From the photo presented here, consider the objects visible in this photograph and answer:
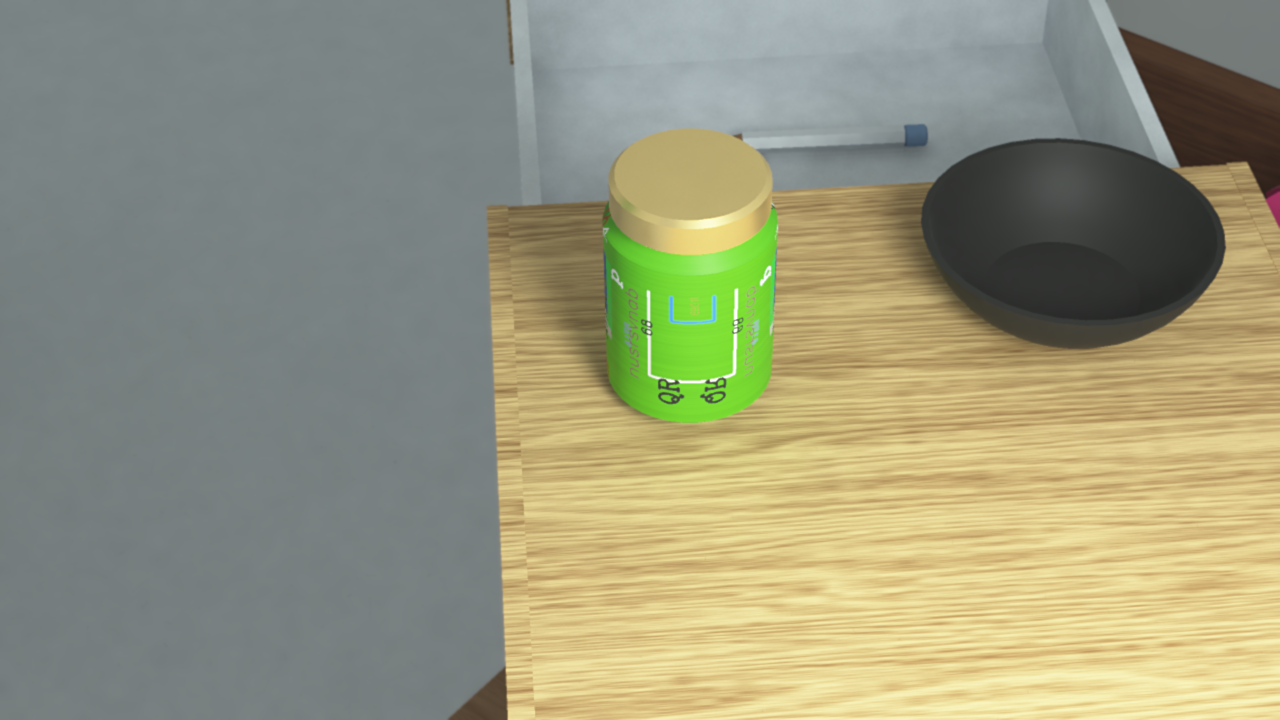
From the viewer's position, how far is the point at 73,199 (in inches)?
118.34

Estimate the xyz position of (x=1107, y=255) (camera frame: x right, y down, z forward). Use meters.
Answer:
(0.183, -0.041, 0.830)

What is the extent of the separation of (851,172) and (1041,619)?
0.381 m

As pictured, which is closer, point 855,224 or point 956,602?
point 956,602

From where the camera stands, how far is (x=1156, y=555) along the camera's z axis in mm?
717

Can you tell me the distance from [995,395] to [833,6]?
0.370 metres

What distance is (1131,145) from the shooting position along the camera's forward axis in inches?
37.99

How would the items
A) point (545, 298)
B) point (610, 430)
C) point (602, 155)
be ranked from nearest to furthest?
1. point (610, 430)
2. point (545, 298)
3. point (602, 155)

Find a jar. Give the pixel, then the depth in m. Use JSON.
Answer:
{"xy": [690, 275], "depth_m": 0.714}

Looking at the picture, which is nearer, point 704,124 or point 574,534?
point 574,534

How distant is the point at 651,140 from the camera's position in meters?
0.737

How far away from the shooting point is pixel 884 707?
2.200ft

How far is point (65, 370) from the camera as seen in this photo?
2.737 meters

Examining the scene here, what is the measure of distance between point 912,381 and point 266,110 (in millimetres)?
2497

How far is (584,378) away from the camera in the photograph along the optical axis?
78.7 centimetres

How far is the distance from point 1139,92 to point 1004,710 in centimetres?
39.2

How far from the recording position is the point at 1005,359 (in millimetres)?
792

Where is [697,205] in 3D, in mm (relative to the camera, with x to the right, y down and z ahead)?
(19, -52, 710)
